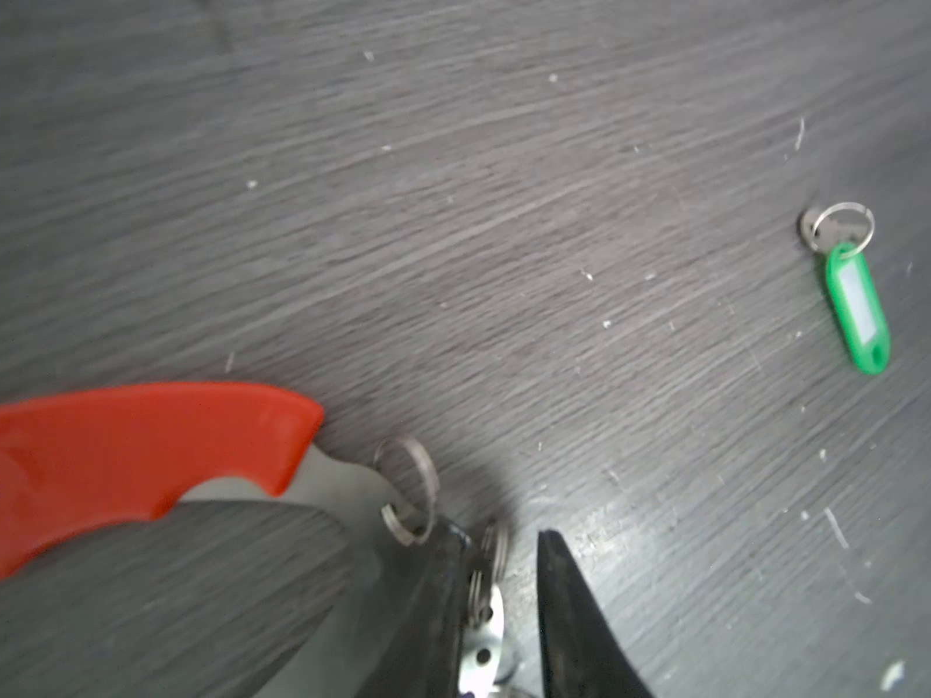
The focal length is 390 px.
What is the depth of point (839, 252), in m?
0.141
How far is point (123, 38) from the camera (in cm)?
8.6
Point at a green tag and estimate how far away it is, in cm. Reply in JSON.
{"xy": [855, 299], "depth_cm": 14.2}
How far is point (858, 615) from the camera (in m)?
0.137
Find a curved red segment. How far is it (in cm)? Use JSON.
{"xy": [48, 469], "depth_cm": 7.6}
